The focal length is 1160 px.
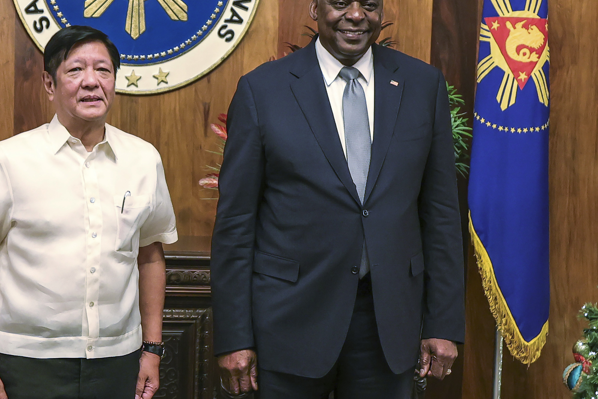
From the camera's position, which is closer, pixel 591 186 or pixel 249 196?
pixel 249 196

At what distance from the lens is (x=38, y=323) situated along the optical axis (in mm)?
2331

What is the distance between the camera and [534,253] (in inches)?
153

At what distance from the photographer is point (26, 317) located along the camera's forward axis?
233cm

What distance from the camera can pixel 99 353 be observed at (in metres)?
2.38

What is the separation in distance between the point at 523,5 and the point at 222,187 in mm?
1652

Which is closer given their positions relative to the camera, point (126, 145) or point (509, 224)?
point (126, 145)

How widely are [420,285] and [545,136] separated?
4.45 feet

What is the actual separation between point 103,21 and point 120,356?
73.9 inches

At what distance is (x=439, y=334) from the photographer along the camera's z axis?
8.93ft

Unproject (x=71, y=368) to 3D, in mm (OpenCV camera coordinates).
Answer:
(-470, 349, 2359)

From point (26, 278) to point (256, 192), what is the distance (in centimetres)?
58

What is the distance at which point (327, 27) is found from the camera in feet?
8.69

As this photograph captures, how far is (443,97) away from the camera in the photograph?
2.81m

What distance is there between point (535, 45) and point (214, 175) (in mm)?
1140

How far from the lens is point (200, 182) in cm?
393

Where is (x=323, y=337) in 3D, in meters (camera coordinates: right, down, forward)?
(0.06, 0.31, 2.61)

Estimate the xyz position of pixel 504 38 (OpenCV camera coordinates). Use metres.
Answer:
(0.66, -0.52, 3.89)

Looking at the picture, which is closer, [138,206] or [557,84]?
[138,206]

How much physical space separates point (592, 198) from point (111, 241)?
2.61m

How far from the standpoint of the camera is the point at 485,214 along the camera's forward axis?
3.88 metres
